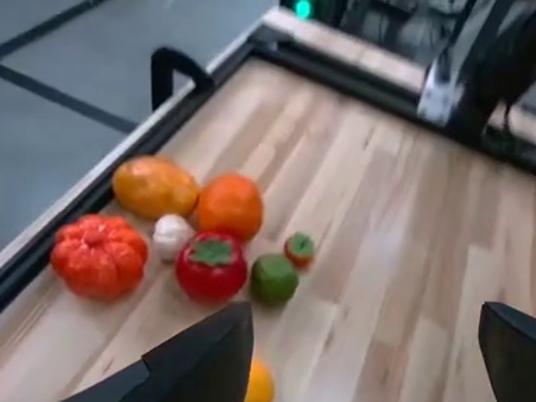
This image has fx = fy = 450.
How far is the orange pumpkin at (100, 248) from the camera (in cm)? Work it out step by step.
True span ≈ 7.5 cm
Edges: (88, 298), (108, 217)
Span in pixels = √((108 − 88)² + (298 − 217)²) = 83 px
Distance from the camera = focal length × true span ÷ span in pixels = 450 × 7.5 ÷ 83 = 40.7 cm
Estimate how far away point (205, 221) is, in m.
0.460
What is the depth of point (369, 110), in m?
0.722
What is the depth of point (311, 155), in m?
0.625
